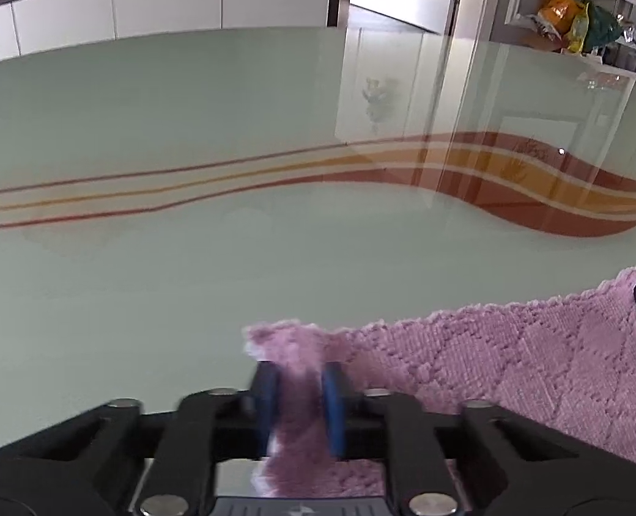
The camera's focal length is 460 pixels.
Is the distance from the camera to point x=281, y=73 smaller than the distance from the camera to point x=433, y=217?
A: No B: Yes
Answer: A: No
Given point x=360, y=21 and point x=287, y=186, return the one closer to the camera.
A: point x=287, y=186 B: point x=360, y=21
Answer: A: point x=287, y=186
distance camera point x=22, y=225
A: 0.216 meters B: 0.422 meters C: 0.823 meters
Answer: A: 0.216 meters
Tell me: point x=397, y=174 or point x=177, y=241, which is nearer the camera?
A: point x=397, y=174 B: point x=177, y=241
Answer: B: point x=177, y=241
